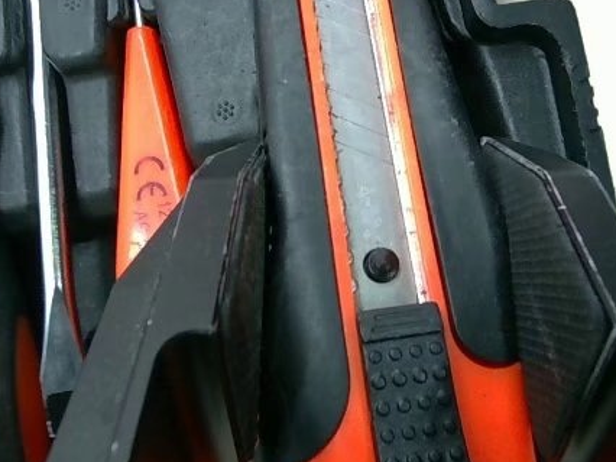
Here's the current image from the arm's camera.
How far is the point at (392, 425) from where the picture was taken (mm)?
about 77 mm
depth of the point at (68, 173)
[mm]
about 113 mm
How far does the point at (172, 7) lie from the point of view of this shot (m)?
about 0.112 m
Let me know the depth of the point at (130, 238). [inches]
about 4.1 in
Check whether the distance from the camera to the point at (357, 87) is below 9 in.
yes
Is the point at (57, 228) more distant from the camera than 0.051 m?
yes
